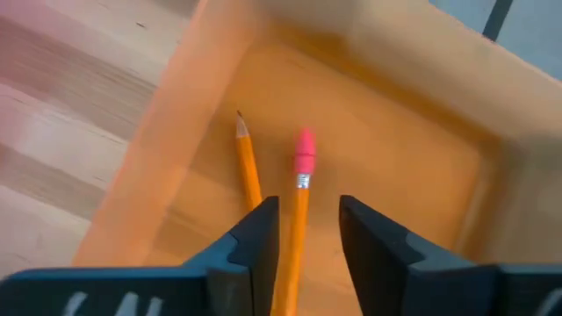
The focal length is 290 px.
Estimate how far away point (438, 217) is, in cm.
17.6
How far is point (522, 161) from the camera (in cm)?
16.5
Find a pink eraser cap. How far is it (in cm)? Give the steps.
Location: (305, 156)
Opposite edges: (304, 173), (307, 129)
Size in the image = sqrt((307 - 304)**2 + (173 - 129)**2) = 44 px
Physical size ~ 2.5 cm
Distance from the camera = focal length * physical size / size in the image = 290 * 2.5 / 44 = 16.5 cm
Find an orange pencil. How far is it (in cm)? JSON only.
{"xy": [250, 179], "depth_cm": 15.3}
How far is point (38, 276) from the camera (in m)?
0.034
